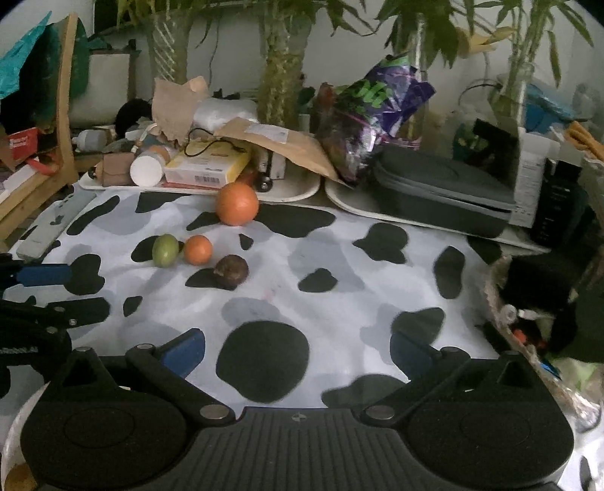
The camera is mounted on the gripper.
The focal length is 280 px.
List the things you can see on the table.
There are several small round fruits, a dark case, a shiny purple bag, a yellow and white box, a brown paper package, a basket and glass vases with plants.

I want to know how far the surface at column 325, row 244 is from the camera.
309 mm

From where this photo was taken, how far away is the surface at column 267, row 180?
388 mm

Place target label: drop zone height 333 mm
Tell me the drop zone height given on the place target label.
The drop zone height is 333 mm.

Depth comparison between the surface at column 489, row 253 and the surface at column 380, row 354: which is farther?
The surface at column 489, row 253

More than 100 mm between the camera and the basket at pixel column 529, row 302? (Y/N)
Y

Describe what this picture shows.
A robot gripper faces a cluttered table with a cow-print cloth, where a few small fruits sit in front of packages, a dark case and plants in vases.

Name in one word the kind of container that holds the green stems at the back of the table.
Vase

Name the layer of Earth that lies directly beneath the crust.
The mantle lies directly beneath Earth's crust.

